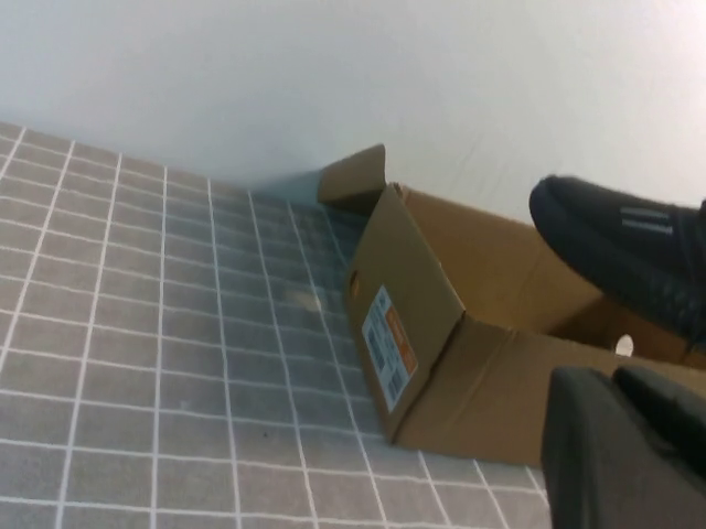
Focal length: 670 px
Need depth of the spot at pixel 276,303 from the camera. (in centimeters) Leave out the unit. 59.4
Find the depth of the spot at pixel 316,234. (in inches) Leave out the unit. 29.4
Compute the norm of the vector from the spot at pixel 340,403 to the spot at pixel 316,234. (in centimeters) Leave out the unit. 28.1
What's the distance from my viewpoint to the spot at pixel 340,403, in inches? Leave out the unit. 20.0
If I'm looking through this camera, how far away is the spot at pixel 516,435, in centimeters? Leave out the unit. 49.9
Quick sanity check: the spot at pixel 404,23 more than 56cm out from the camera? Yes.
